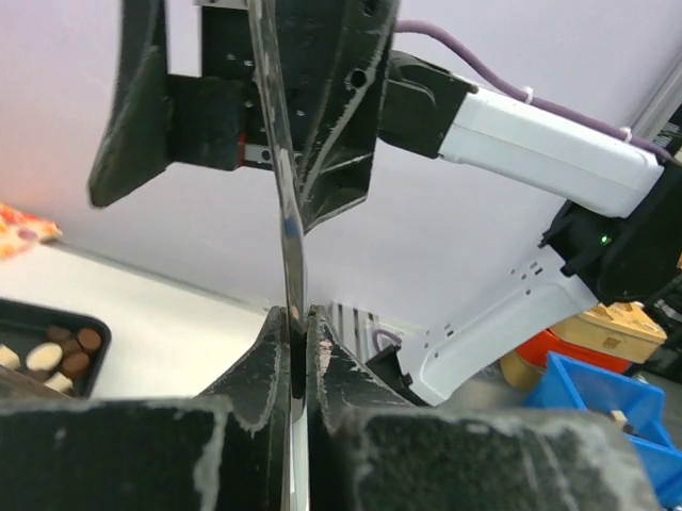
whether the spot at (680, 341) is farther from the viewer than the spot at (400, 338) yes
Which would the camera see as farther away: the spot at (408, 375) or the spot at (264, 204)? spot at (264, 204)
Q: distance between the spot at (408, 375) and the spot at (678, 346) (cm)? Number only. 318.0
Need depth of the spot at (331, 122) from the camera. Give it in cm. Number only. 20.2
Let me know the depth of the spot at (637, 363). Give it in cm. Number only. 84.1
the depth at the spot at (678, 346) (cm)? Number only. 293.8
